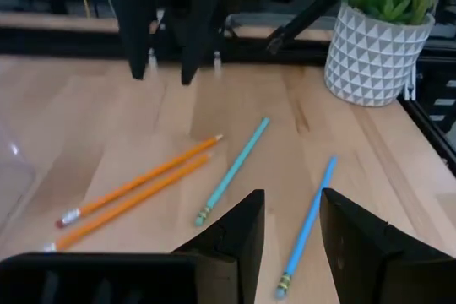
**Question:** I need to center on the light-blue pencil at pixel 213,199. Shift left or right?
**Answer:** Left.

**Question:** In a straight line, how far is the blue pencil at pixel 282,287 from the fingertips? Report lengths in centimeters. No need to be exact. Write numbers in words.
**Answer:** Fourteen centimetres.

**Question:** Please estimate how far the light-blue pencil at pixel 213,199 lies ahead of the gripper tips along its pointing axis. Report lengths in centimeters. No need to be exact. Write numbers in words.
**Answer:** Fourteen centimetres.

